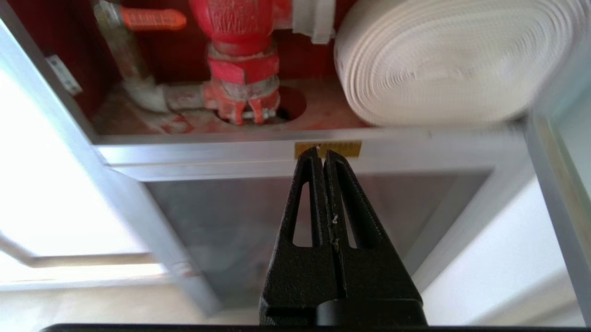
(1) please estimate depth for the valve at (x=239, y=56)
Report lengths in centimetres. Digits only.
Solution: 36.0
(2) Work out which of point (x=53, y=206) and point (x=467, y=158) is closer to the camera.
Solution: point (x=467, y=158)
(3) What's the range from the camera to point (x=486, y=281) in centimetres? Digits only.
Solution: 60.9
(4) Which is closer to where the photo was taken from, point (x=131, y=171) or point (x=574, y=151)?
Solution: point (x=574, y=151)
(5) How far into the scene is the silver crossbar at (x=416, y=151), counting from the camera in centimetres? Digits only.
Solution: 41.7
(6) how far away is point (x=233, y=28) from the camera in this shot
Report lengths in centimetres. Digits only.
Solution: 31.9
